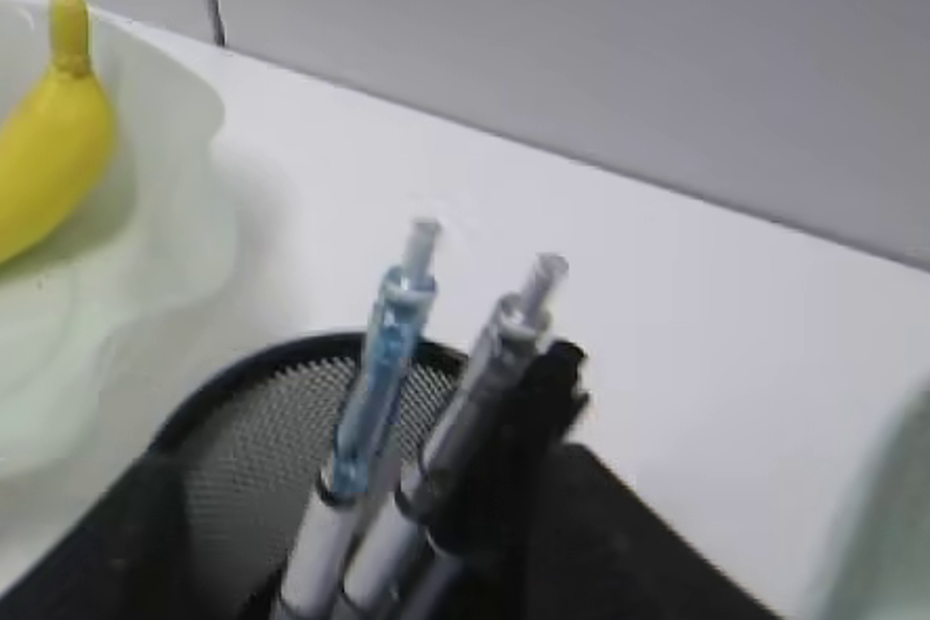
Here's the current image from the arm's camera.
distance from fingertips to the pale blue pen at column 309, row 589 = 7.5 cm
